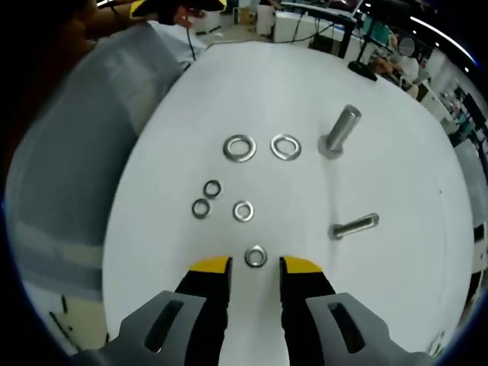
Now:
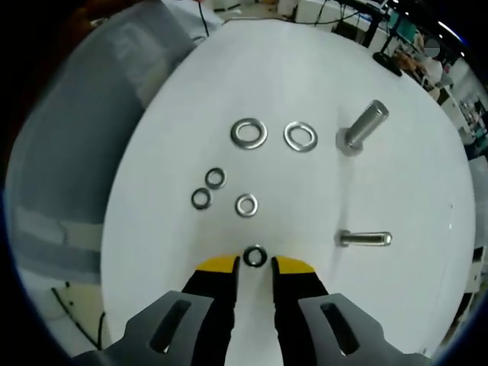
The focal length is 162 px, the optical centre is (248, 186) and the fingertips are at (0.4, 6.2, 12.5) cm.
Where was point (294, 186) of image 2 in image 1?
[284, 190]
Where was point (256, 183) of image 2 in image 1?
[250, 190]
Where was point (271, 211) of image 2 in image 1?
[266, 215]
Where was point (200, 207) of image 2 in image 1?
[201, 215]
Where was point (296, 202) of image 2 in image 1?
[287, 204]
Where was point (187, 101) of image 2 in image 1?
[181, 123]
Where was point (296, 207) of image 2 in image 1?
[288, 209]
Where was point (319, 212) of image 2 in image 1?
[310, 211]
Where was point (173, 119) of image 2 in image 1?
[168, 140]
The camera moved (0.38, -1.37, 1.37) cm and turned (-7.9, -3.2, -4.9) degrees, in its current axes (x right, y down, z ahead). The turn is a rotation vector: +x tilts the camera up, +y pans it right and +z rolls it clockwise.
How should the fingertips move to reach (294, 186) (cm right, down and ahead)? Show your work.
Same point in image 1: (284, 190)
Lens distortion: small
Without the rotation = (284, 190) rotated by (7.9, 3.2, 4.9) degrees = (294, 171)
Disparity in y = 171 - 186 = -15 px
Pixels from centre = 171 - 186 = -15 px
Depth = (focal length × move down - pixels from centre × move ahead) / disparity = (162 × (-1.37) - (-15) × 1.37) / (-15) = (-221.94 - (-20.55)) / (-15) = -201.39 / (-15) = 13.4 cm
Right of the camera = (x - centre x) × depth / focal length = (294 - 248) × 13.4 / 162 = 3.8 cm
Down from the camera = (y - centre y) × depth / focal length = (186 - 186) × 13.4 / 162 = 0.0 cm
Offset = (right, down, depth) - fingertips = (3.8, 0.0, 13.4) - (0.4, 6.2, 12.5) = (3.4, -6.2, 0.9) cm
Between the fingers? no
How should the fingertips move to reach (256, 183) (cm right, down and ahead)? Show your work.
Same point in image 1: (250, 190)
Lens distortion: small
Without the rotation = (250, 190) rotated by (7.9, 3.2, 4.9) degrees = (260, 168)
Disparity in y = 168 - 183 = -15 px
Pixels from centre = 168 - 186 = -18 px
Depth = (focal length × move down - pixels from centre × move ahead) / disparity = (162 × (-1.37) - (-18) × 1.37) / (-15) = (-221.94 - (-24.66)) / (-15) = -197.28 / (-15) = 13.2 cm
Right of the camera = (x - centre x) × depth / focal length = (256 - 248) × 13.2 / 162 = 0.7 cm
Down from the camera = (y - centre y) × depth / focal length = (183 - 186) × 13.2 / 162 = -0.2 cm
Offset = (right, down, depth) - fingertips = (0.7, -0.2, 13.2) - (0.4, 6.2, 12.5) = (0.3, -6.4, 0.7) cm
Between the fingers? no
